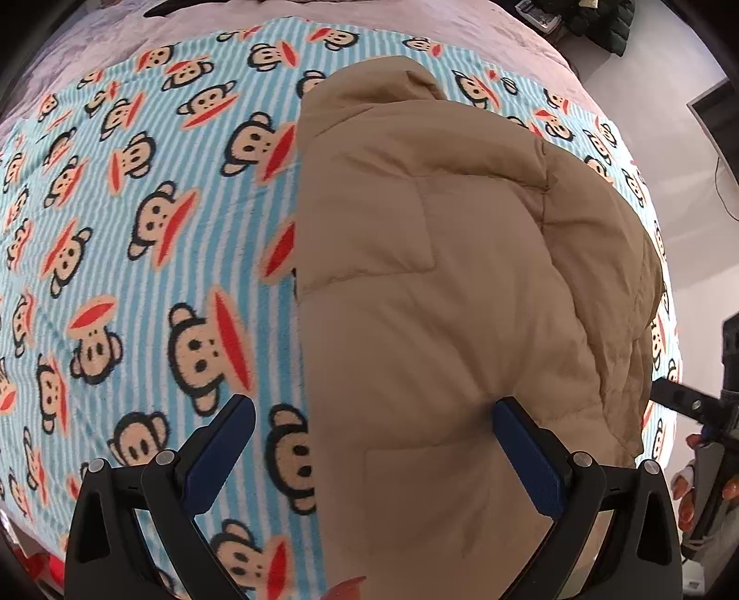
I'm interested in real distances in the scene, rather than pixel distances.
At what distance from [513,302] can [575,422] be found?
0.07 metres

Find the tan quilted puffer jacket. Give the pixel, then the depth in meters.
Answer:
[438, 286], 0.110 meters

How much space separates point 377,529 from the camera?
0.10 meters

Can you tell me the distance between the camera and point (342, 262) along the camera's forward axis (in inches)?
4.71

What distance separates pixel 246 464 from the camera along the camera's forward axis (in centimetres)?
16.6

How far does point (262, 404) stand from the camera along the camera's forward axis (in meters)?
0.18

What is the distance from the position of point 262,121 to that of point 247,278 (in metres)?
0.17

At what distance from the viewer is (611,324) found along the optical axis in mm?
113

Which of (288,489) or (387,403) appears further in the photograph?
(288,489)

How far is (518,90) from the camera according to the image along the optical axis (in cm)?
32.3

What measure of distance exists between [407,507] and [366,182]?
0.483 ft

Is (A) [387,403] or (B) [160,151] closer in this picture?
(A) [387,403]

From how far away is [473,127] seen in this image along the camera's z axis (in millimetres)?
121

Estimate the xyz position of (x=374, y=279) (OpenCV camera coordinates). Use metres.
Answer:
(0.001, -0.014, 0.115)

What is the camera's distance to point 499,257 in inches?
4.44

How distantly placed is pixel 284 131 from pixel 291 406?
0.804 feet

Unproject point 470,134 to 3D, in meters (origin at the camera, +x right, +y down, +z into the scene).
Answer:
(0.052, -0.094, 0.120)

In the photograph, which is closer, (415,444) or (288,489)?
(415,444)
